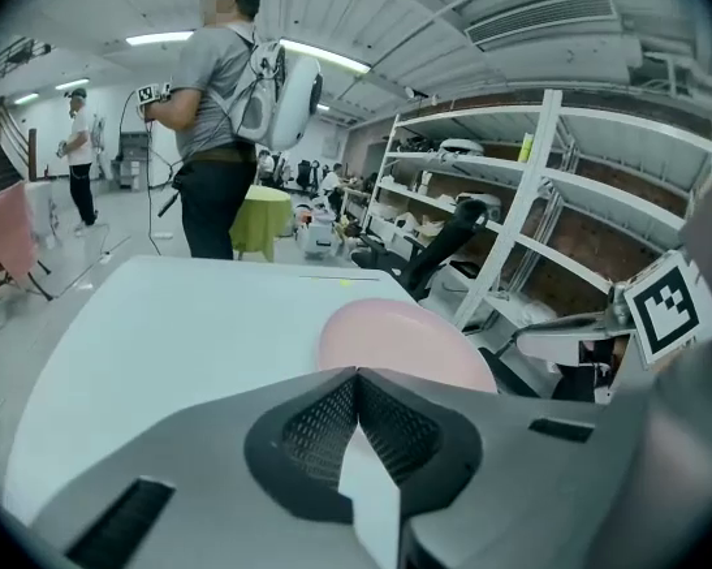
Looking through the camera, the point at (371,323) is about 33.2 centimetres away.
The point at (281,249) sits 231.1 centimetres from the camera.
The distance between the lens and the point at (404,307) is 36.5 centimetres.
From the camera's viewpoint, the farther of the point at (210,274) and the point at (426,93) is the point at (426,93).
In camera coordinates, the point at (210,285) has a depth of 29.7 centimetres.
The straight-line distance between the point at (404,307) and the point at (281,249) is 224.0 centimetres.
